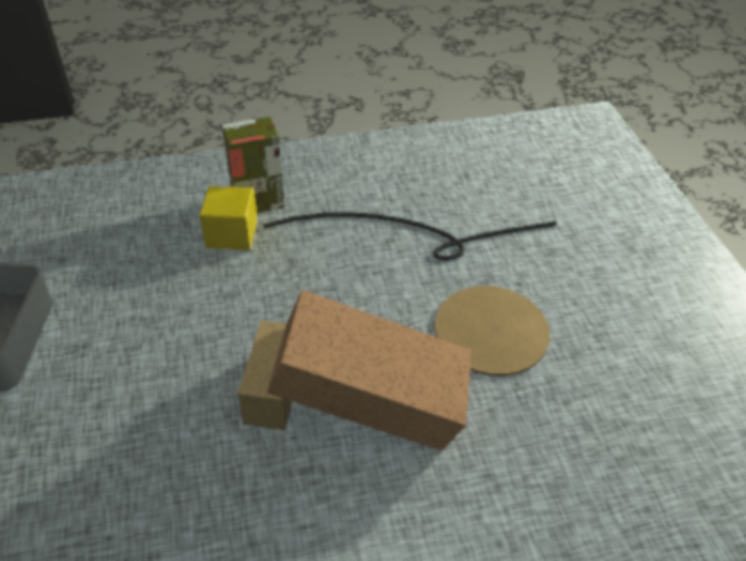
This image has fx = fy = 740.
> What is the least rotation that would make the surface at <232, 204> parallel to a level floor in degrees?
0
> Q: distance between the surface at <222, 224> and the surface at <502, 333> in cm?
28.6
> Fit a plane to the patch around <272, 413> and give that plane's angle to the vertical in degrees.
0
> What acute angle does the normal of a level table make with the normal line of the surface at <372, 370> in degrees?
19
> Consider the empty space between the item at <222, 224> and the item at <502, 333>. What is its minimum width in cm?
19.9
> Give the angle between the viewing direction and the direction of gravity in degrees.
44
